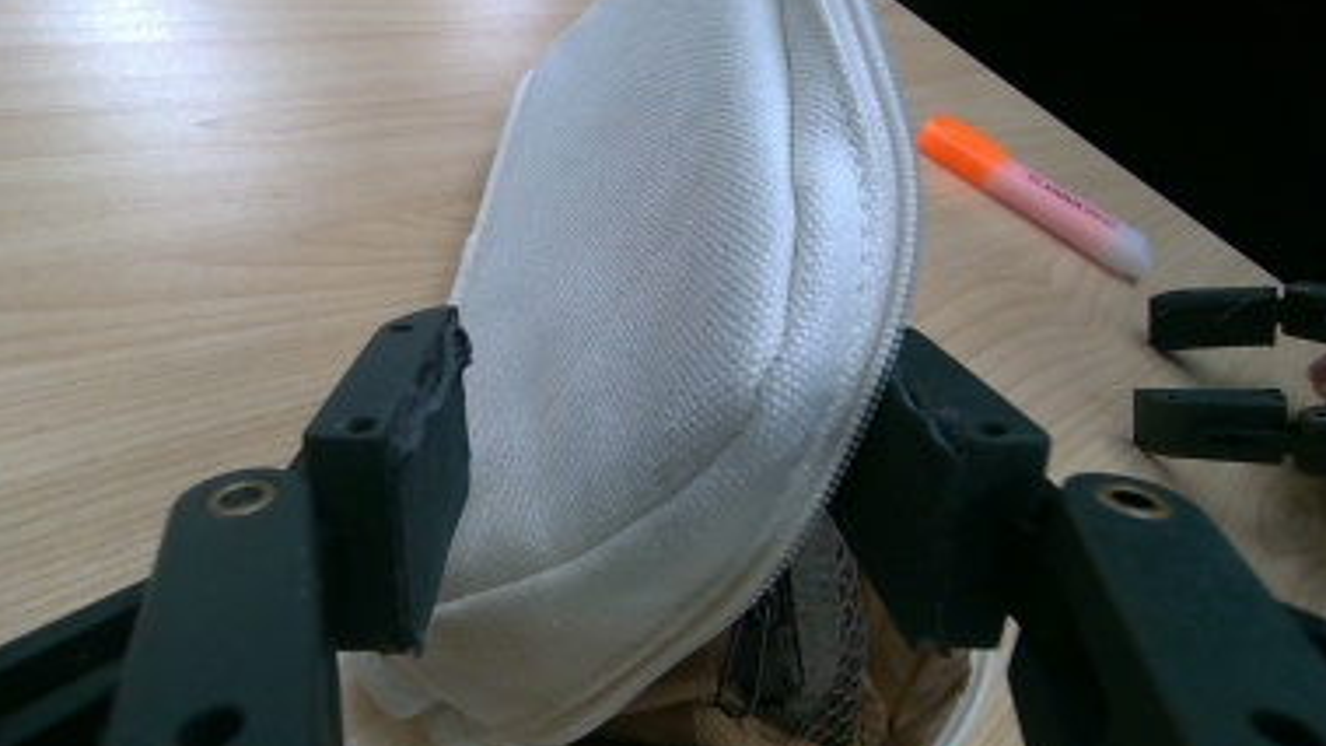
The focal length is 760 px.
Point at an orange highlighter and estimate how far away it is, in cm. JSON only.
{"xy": [956, 145], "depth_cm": 37.0}
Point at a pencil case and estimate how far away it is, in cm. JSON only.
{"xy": [663, 646], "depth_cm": 9.3}
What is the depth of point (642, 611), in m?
0.09
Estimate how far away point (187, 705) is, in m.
0.05
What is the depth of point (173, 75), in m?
0.24
